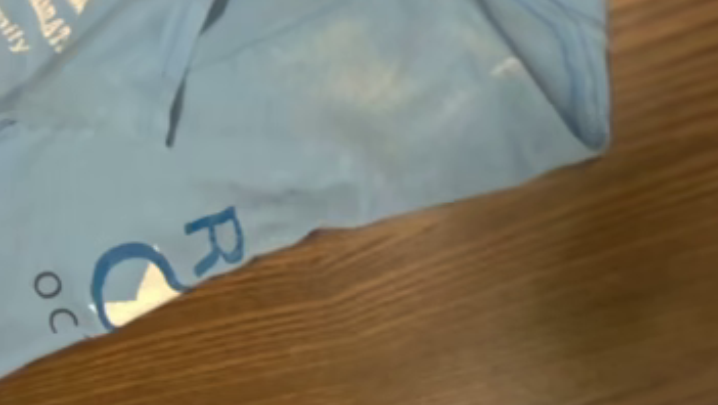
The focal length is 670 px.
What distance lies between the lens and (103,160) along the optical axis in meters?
0.326

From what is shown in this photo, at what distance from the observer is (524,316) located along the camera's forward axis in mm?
285

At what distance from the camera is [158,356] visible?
0.336 metres

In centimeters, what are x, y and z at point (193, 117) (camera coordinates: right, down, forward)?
(-7.7, -4.0, 31.0)

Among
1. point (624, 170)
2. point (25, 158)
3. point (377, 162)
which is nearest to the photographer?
point (624, 170)

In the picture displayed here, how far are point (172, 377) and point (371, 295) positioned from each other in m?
0.116

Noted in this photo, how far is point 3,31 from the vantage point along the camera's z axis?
33.1 centimetres

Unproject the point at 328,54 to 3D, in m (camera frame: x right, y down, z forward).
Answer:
(-0.013, -0.064, 0.288)

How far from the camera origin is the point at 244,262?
0.314 metres

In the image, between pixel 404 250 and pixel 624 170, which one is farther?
pixel 404 250

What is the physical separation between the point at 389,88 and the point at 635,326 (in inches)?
5.58

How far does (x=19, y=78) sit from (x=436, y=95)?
21.2cm

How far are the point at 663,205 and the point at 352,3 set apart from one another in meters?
0.152

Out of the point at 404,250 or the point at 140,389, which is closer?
the point at 404,250

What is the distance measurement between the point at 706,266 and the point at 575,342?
0.060 meters

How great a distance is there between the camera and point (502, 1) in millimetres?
267

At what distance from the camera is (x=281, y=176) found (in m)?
0.302

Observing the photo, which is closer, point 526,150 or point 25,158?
point 526,150

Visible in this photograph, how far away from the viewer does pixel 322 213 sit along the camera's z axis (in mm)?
300

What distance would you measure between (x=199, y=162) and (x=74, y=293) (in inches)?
4.06

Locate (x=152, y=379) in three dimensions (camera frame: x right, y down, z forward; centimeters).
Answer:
(-10.6, 9.1, 33.9)

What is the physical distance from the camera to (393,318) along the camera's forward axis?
300 mm

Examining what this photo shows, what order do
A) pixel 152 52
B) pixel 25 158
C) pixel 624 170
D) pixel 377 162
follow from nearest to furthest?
pixel 624 170
pixel 377 162
pixel 152 52
pixel 25 158
